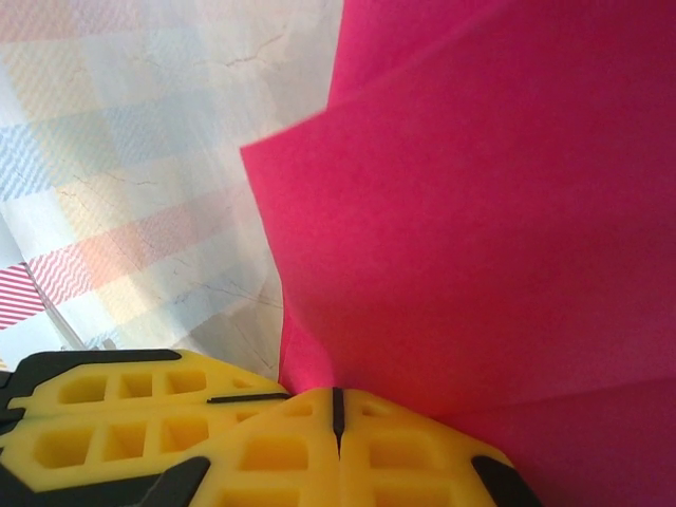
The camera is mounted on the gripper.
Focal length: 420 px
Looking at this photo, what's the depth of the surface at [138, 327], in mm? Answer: 217 mm
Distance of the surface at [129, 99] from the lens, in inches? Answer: 4 in
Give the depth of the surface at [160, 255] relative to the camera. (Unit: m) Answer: 0.14 m
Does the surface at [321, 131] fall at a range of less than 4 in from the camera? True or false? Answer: true
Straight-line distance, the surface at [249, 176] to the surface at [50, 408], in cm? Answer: 7 cm
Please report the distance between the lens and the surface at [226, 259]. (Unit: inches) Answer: 4 in
